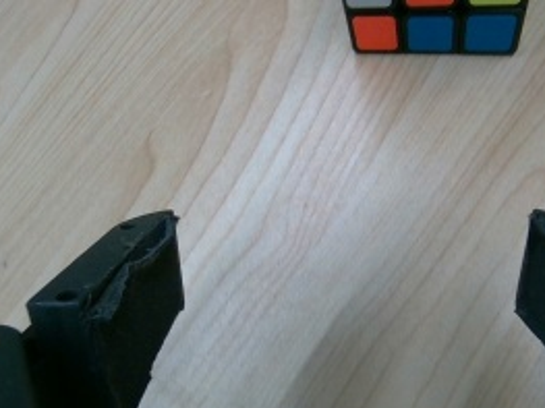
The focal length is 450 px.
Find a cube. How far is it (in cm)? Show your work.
Position in the image: (434, 23)
Endpoints: (349, 27), (521, 27)
Apparent size = 521 - 349 = 172 px
True size ~ 5.6 cm
Distance = focal length * true size / apparent size = 450 * 5.6 / 172 = 14.7 cm
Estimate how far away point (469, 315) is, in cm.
12.5
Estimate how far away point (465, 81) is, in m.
0.151
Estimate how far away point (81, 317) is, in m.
0.067
